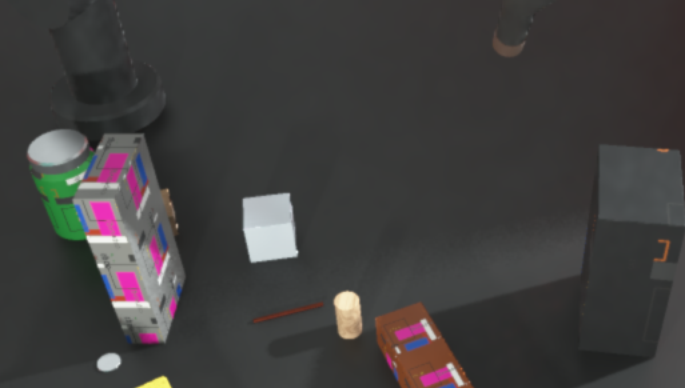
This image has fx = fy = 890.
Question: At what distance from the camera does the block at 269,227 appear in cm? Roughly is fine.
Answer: 89 centimeters

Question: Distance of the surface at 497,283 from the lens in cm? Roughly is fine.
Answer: 86 centimeters

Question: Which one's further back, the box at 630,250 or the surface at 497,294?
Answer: The surface at 497,294

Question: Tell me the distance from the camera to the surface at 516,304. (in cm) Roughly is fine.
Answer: 84 centimeters

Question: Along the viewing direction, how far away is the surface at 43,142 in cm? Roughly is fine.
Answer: 92 centimeters

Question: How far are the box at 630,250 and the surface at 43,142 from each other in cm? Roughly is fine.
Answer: 58 centimeters

